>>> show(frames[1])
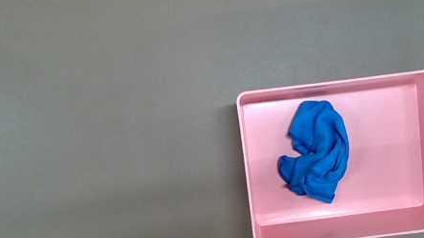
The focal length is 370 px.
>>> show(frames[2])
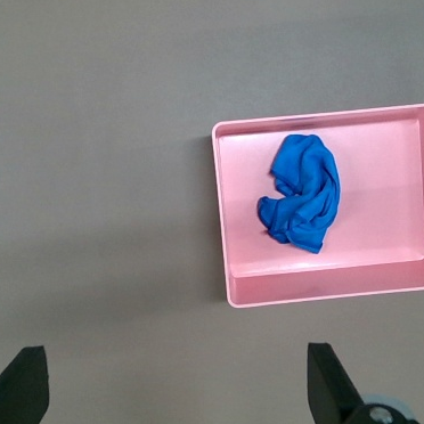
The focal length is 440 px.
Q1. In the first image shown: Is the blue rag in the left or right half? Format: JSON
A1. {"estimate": "right"}

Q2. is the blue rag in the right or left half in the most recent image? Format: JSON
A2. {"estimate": "right"}

